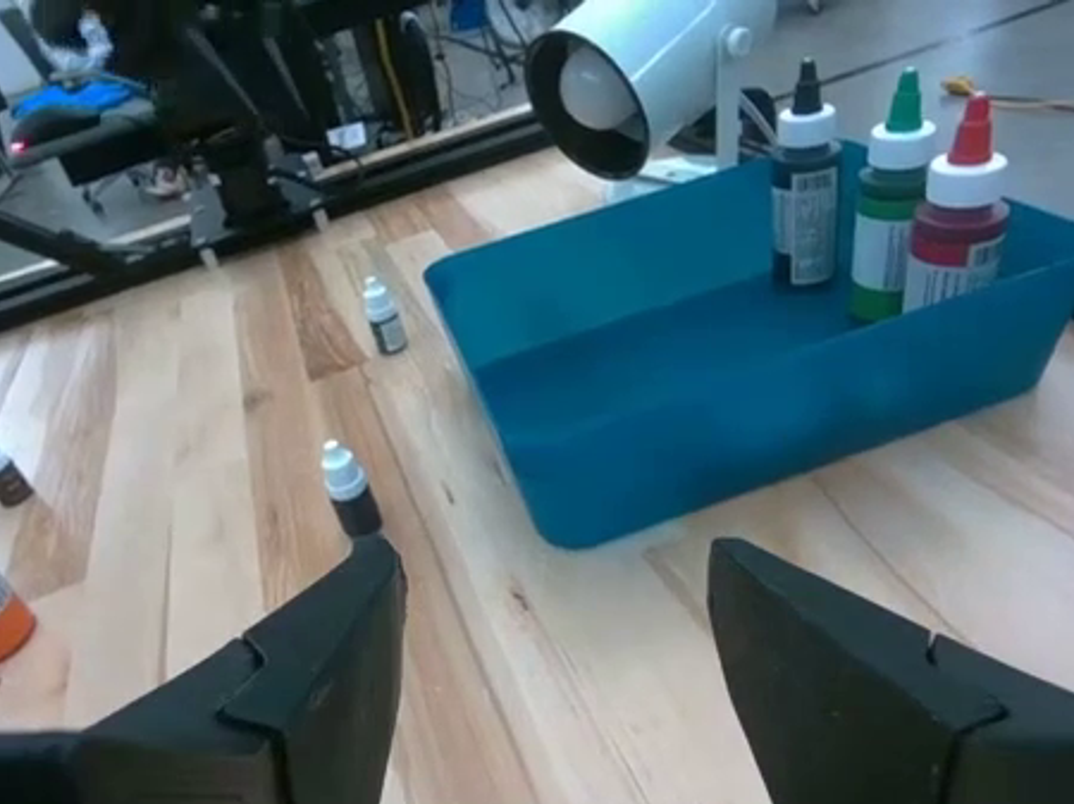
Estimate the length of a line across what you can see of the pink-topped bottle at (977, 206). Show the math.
Actual size ≈ 3.2 cm
Edges: (926, 199), (1008, 211)
Size in pixels = √((1008 - 926)² + (211 - 199)²) = 83 px
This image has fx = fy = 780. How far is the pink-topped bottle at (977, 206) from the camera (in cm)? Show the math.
Distance = focal length · actual size / size in pixels = 780 · 3.2 / 83 = 30.1 cm
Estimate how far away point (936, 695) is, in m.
0.06
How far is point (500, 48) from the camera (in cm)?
448.6
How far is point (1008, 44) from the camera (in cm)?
328.5
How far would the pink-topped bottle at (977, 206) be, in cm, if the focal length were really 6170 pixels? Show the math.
Distance = focal length · actual size / size in pixels = 6170 · 3.2 / 83 = 237.9 cm
